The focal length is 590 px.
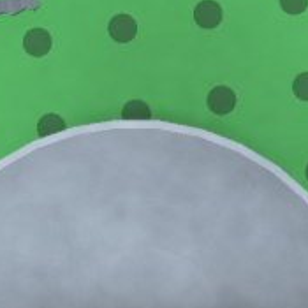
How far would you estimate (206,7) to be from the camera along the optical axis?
0.918 ft

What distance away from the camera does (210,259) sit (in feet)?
0.891

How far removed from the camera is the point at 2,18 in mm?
284

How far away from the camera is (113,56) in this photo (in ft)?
0.923

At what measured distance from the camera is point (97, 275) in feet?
0.902

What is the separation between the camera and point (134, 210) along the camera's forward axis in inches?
10.65
